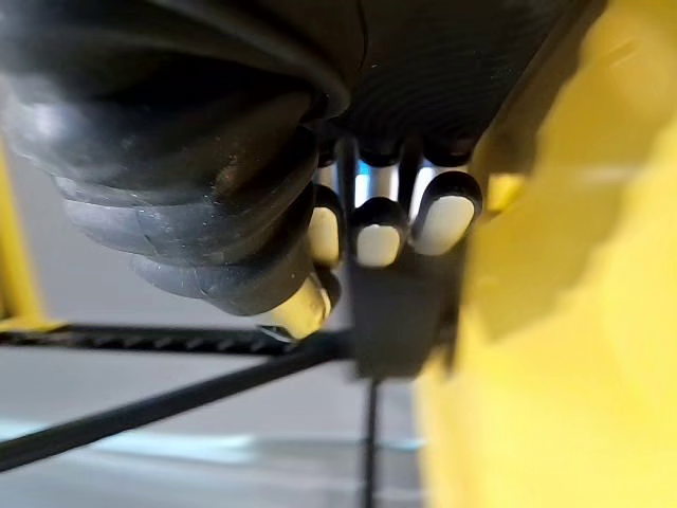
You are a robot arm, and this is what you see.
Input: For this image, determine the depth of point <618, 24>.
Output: About 0.12 m.
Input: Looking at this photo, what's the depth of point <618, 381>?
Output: About 0.14 m.
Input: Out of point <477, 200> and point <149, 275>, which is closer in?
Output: Point <149, 275>.
